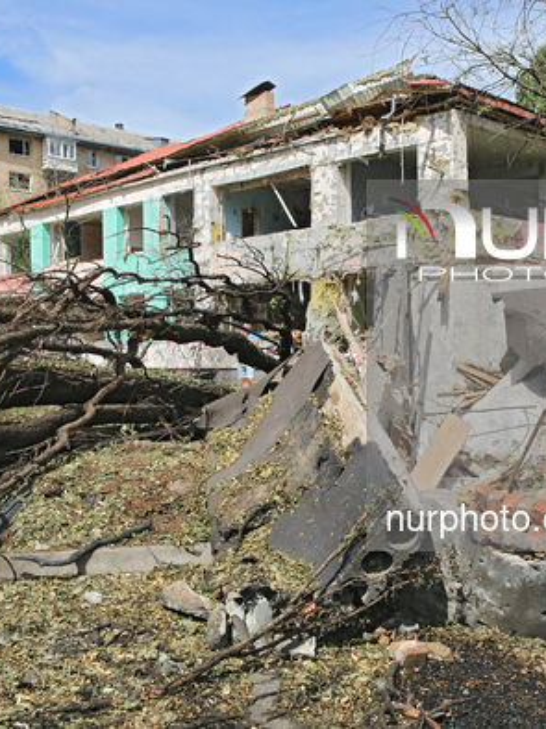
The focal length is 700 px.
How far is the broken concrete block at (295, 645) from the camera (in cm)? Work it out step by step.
Endpoints: (274, 647), (316, 649)
Physical span ~ 20.1 cm
Span in pixels = sqrt((316 - 274)**2 + (649 - 647)**2) = 42 px
Depth = focal length * physical span / span in pixels = 700 * 20.1 / 42 = 335.0 cm
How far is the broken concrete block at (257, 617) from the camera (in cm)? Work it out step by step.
Endpoints: (259, 597), (259, 630)
Physical span ~ 16.2 cm
Span in pixels = 630 - 597 = 33 px
Depth = focal length * physical span / span in pixels = 700 * 16.2 / 33 = 343.6 cm
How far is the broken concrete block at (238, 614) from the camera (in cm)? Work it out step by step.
Endpoints: (232, 591), (242, 642)
Physical span ~ 25.1 cm
Span in pixels = sqrt((242 - 232)**2 + (642 - 591)**2) = 52 px
Depth = focal length * physical span / span in pixels = 700 * 25.1 / 52 = 337.9 cm
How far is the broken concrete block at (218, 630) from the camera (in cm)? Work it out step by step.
Endpoints: (218, 605), (218, 649)
Physical span ~ 21.4 cm
Span in pixels = 649 - 605 = 44 px
Depth = focal length * physical span / span in pixels = 700 * 21.4 / 44 = 340.5 cm
